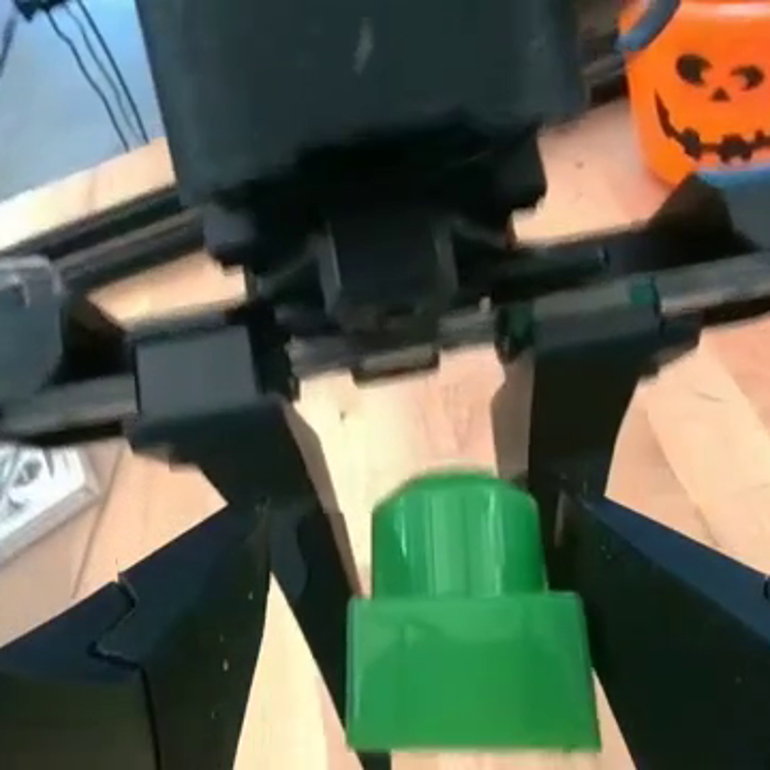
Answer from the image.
how to center the jaws on the orange bucket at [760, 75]? left or right, up or down, how much
Report lengths in m. A rough figure will do.
right 0.18 and up 0.08
How far does the arm still need to advance before the fingertips are even with the orange bucket, in m? A rough figure will do. Digits only.
0.25
